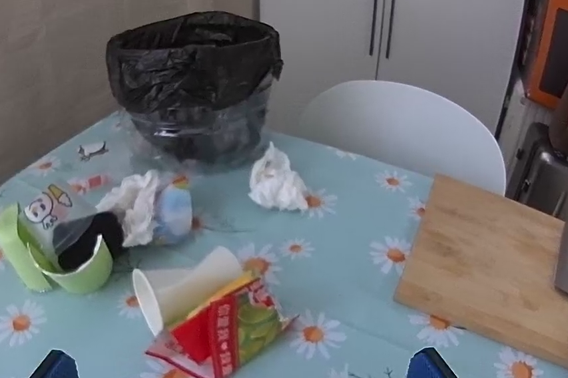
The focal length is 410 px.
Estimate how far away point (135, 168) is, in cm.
59.8
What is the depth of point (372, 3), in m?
1.240
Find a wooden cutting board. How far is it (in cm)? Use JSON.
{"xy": [480, 269], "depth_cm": 39.9}
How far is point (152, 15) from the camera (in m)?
1.013
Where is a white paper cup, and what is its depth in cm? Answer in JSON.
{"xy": [166, 293], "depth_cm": 33.1}
